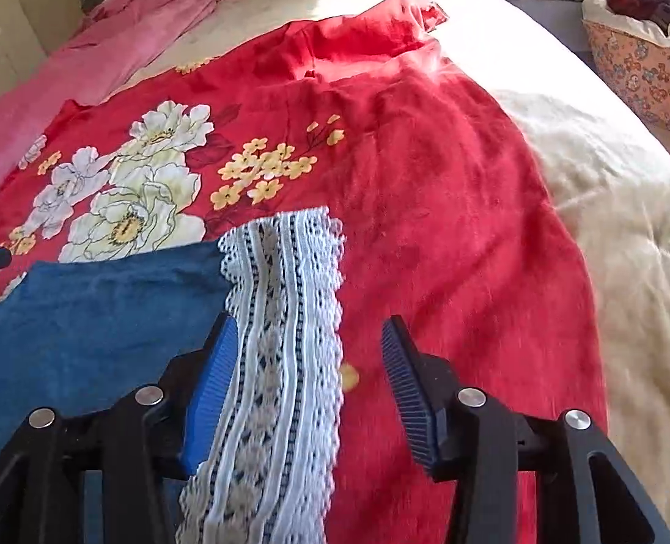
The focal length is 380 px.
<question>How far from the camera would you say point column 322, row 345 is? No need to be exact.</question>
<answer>approx. 168 millimetres</answer>
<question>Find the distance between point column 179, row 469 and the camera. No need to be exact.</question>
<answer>approx. 64 millimetres</answer>
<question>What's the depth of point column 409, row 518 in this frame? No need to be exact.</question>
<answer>approx. 124 millimetres</answer>
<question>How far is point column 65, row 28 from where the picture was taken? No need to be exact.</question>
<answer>approx. 1750 millimetres</answer>
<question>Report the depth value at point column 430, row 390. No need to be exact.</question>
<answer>approx. 84 millimetres</answer>
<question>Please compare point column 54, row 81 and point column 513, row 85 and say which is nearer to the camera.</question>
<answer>point column 513, row 85</answer>
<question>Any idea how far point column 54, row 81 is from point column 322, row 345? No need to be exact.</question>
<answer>approx. 888 millimetres</answer>
